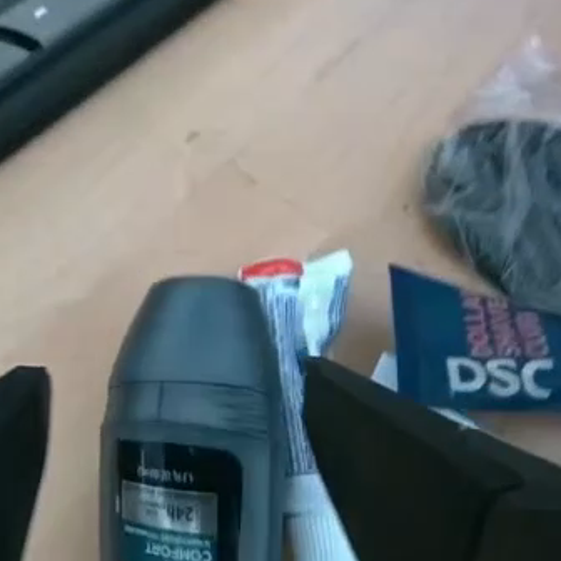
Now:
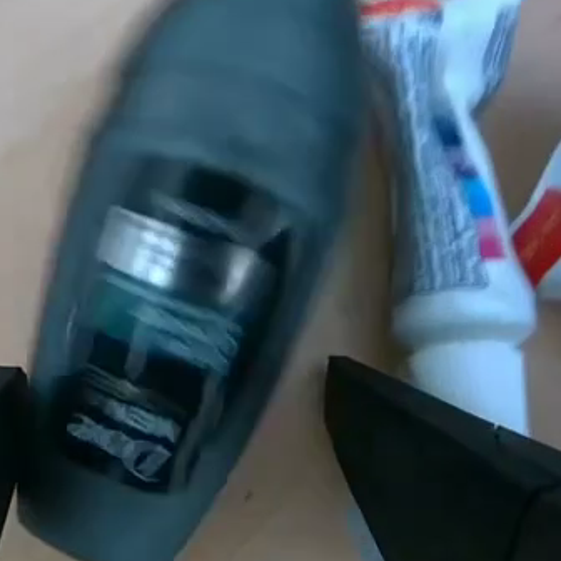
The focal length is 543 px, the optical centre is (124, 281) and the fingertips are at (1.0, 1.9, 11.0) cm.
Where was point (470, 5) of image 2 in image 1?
[318, 275]
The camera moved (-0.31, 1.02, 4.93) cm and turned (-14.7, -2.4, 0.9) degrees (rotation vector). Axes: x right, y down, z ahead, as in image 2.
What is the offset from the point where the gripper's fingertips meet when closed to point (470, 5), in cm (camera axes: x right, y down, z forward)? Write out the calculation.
In image 1: (318, 275)
Lens distortion: small
Corrected for the turn = (318, 275) rotated by (14.7, 2.4, -0.9) degrees = (351, 127)
Parallax in y = 127 - 5 = 122 px
Pixels from centre = 127 - 281 = -154 px
Depth = (focal length * move down - pixels from centre * move ahead) / parallax = (543 * 1.02 - (-154) * 4.93) / 122 = (553.86 - (-759.22)) / 122 = 1313.08 / 122 = 10.8 cm
Right of the camera = (x - centre x) * depth / focal length = (470 - 124) * 10.8 / 543 = 6.9 cm
Down from the camera = (y - centre y) * depth / focal length = (5 - 281) * 10.8 / 543 = -5.5 cm
From the fingertips = (right, down, depth) - fingertips = (6.9, -5.5, 10.8) - (1.0, 1.9, 11.0) = (5.9, -7.4, -0.2) cm
Between the fingers? no
